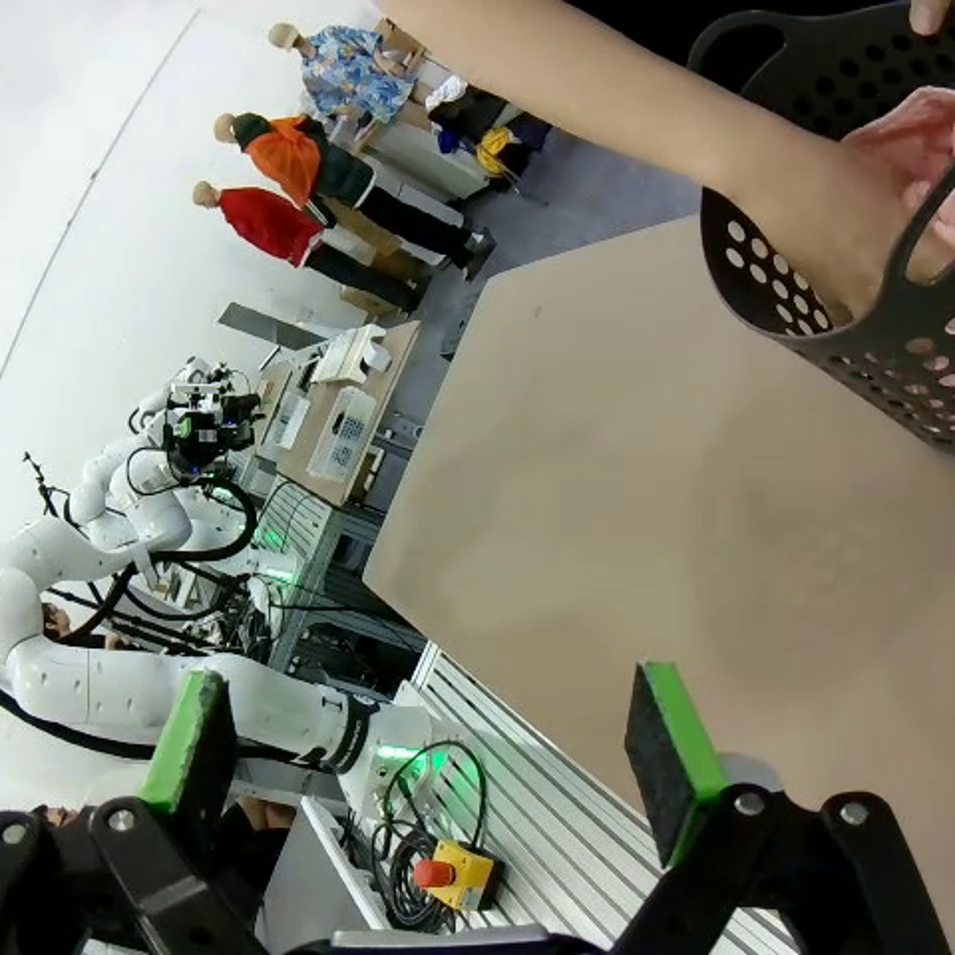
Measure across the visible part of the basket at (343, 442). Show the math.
Actual size ≈ 33.4 cm
Opposite edges: (326, 479), (363, 393)
Apparent size = √((363 - 326)² + (479 - 393)²) = 94 px
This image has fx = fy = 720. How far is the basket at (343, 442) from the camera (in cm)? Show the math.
Depth = focal length · actual size / apparent size = 720 · 33.4 / 94 = 255.8 cm
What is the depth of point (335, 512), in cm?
227.4
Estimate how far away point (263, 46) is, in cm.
385.9
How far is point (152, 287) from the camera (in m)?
4.030
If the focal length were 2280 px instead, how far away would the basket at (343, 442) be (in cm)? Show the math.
Depth = focal length · actual size / apparent size = 2280 · 33.4 / 94 = 810.1 cm
